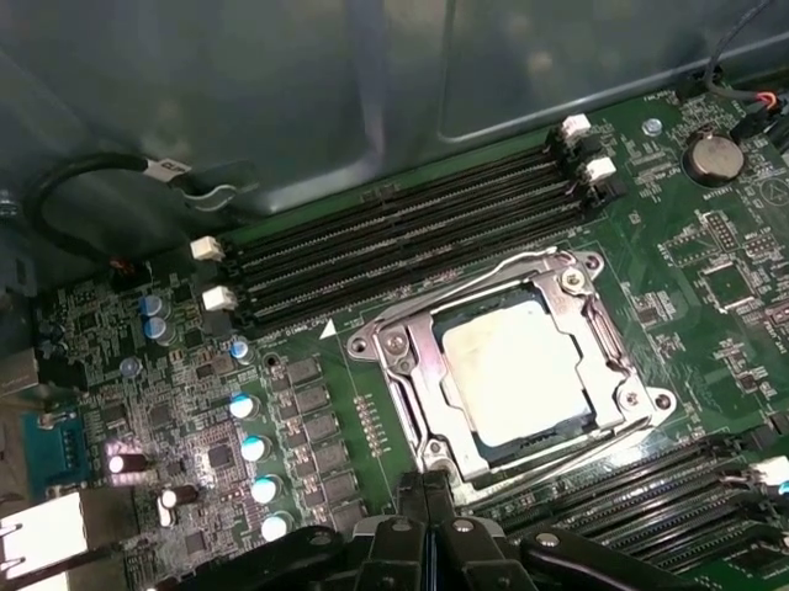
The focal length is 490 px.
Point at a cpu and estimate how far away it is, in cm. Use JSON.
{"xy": [513, 369], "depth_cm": 16.8}
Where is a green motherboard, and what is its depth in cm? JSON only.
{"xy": [692, 259], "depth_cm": 18.8}
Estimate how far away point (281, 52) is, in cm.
13.2
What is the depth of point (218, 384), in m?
0.177
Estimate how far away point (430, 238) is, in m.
0.189
